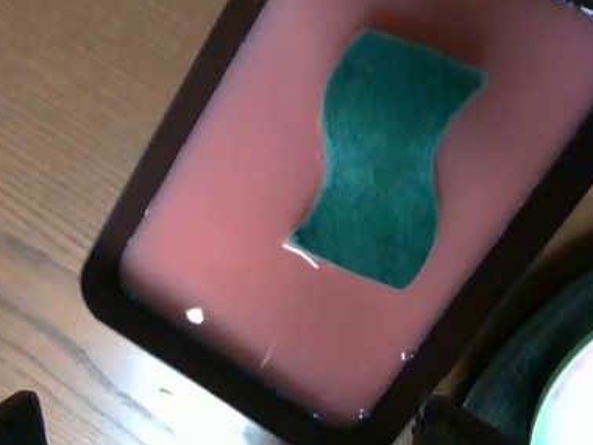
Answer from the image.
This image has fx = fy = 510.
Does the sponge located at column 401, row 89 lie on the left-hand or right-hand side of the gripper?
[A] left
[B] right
[B] right

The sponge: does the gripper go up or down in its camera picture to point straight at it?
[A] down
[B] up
[B] up

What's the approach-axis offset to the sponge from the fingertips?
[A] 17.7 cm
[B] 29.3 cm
[A] 17.7 cm

